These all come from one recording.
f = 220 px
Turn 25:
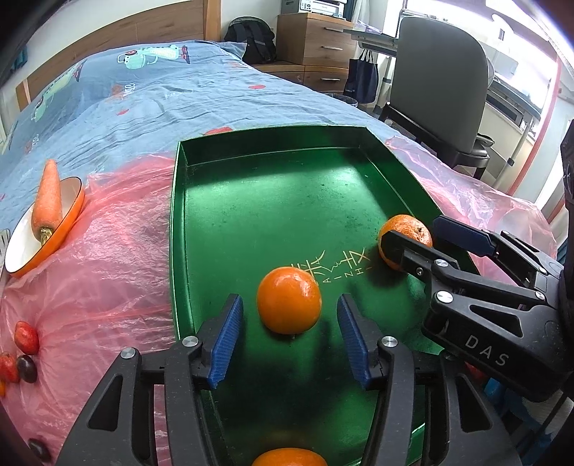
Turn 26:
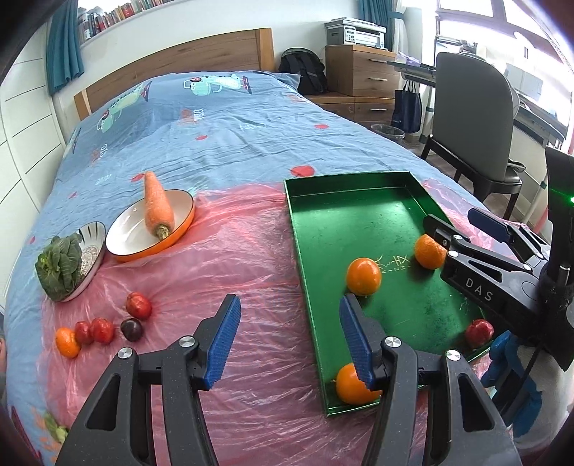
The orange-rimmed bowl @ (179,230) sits 28.3 centimeters from the camera.
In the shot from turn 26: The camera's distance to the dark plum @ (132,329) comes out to 18.9 centimeters.
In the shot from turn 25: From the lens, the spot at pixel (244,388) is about 10.6 centimeters away.
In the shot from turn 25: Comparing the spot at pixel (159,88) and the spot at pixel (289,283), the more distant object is the spot at pixel (159,88).
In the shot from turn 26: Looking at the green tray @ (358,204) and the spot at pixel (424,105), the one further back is the spot at pixel (424,105).
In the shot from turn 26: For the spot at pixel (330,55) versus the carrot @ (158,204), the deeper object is the spot at pixel (330,55).
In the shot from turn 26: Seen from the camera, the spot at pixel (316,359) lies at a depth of 16.6 centimeters.
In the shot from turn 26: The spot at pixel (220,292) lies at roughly 22.5 centimeters from the camera.
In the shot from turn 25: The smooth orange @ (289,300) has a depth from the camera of 10.9 centimeters.
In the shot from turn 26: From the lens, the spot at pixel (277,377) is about 16.9 centimeters away.
